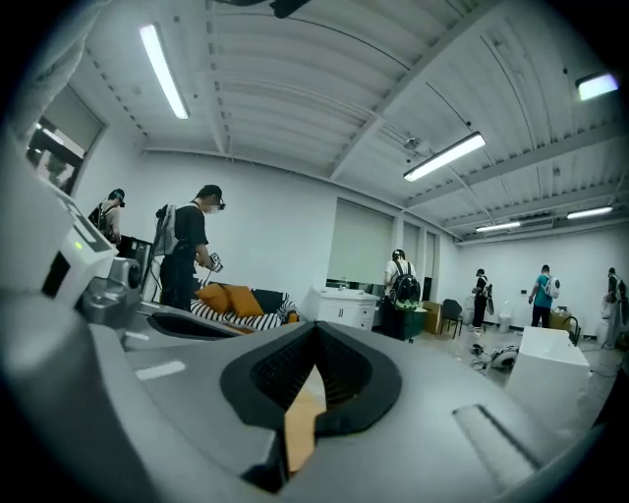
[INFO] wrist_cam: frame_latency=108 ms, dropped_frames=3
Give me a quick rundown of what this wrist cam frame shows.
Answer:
It's a fisheye view of a white-walled room with several people standing around, most of them wearing backpacks and some with headgear. There's furniture along the walls, including a white unit with drawers and a striped seat or bed with cushions. Grey and black hardware fills the foreground.
Guess how far the surface at (349, 268) is from the lens.
Answer:
9.2 ft.
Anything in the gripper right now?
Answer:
Nothing clearly visible in its grasp
Am I right that the surface at (433, 238) is closer to the camera than the surface at (398, 169), or not? Yes or no?
Answer:
No.
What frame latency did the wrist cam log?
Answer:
The wrist cam logged a frame latency of 108 ms.
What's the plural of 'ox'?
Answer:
The plural of 'ox' is 'oxen'.
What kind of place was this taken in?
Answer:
It's a large indoor room with white walls, a beamed ceiling and strip lights.
In this picture, how far from the camera is the white cabinet @ (344, 309)?
Answer:
6.6 ft.
